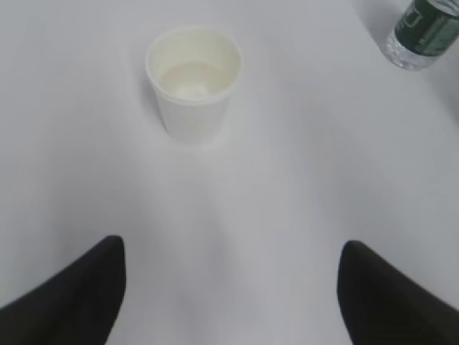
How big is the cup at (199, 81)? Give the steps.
Actual span: about 8.9 cm
Edge pixels: (181, 27), (217, 132)
Span in the image = sqrt((217 - 181)^2 + (132 - 27)^2) = 111 px
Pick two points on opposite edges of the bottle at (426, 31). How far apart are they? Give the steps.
Actual span: about 5.6 cm
Edge pixels: (403, 15), (448, 47)
Span in the image = sqrt((448 - 403)^2 + (47 - 15)^2) = 55 px
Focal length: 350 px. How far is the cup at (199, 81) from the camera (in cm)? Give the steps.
Distance from the camera = focal length * actual span / span in the image = 350 * 8.9 / 111 = 28.1 cm
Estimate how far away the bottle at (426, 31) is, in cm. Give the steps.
Distance from the camera = focal length * actual span / span in the image = 350 * 5.6 / 55 = 35.6 cm
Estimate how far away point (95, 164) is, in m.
0.305
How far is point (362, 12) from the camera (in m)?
0.422
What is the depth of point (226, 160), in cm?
31.9
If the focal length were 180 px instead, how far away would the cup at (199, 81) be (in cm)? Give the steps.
Distance from the camera = focal length * actual span / span in the image = 180 * 8.9 / 111 = 14.4 cm
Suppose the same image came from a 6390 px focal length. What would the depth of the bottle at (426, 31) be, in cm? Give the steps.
Distance from the camera = focal length * actual span / span in the image = 6390 * 5.6 / 55 = 650.6 cm
